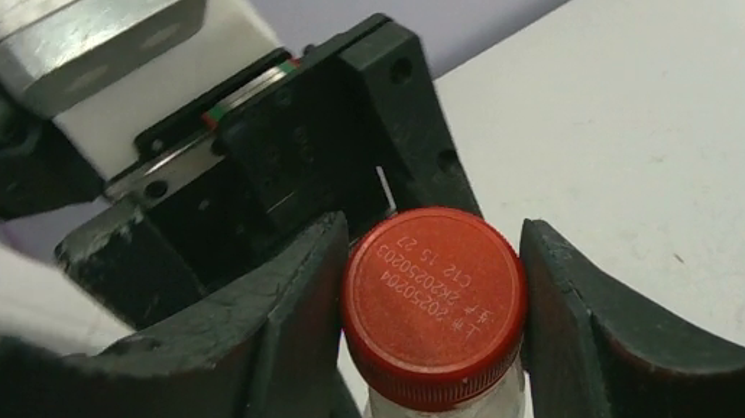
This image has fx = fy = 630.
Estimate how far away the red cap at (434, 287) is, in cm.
13.1
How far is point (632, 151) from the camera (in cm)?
72.4
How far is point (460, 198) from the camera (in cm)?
19.6
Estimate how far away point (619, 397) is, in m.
0.066
